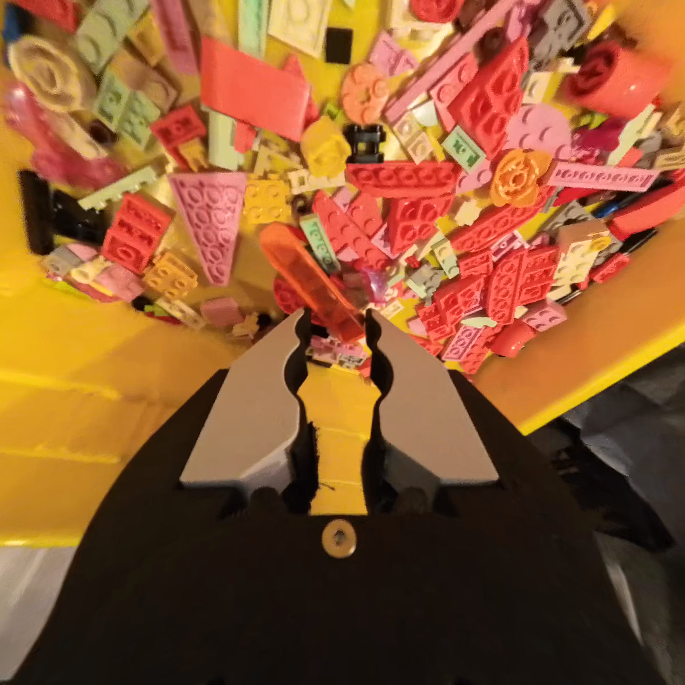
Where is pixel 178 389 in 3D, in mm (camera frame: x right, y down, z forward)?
(-76, 22, 134)

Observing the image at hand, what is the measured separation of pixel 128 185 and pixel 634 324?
0.783 feet

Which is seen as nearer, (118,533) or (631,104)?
(118,533)

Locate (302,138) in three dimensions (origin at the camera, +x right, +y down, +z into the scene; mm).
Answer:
(-14, -70, 99)

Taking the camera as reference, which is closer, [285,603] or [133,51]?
[285,603]

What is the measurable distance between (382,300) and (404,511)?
10.9 cm

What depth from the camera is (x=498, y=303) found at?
16.2 centimetres

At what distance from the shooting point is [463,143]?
0.360 ft

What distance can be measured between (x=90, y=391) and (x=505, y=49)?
0.192 meters

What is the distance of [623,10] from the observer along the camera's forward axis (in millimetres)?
86

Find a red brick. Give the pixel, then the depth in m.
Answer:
(135, 231), 0.119 m

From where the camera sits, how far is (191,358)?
0.483 ft

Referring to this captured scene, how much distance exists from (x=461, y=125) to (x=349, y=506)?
168 mm

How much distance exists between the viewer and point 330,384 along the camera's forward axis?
0.608ft

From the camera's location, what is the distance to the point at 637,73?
0.092m

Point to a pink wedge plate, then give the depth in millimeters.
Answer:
(211, 218), 116 millimeters

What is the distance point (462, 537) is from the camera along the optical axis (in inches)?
1.98

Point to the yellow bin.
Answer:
[66,389]

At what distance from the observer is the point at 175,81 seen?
0.306 ft

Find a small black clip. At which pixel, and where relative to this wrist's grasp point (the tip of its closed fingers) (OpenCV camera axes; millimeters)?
(365, 146), offset (8, -58, -44)

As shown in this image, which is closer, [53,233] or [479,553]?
[479,553]
